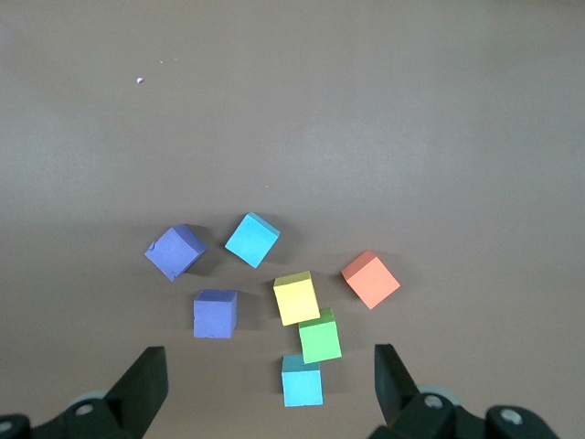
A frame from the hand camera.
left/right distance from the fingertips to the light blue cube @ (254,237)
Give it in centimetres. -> Looks like 4.6 cm left.
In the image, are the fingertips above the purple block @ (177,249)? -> No.
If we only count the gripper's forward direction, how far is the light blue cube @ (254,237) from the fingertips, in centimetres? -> Estimated 36.6 cm.
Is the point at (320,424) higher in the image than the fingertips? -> No.
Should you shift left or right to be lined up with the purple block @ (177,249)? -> Left, that's it.
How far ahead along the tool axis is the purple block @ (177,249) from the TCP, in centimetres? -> About 36.3 cm.
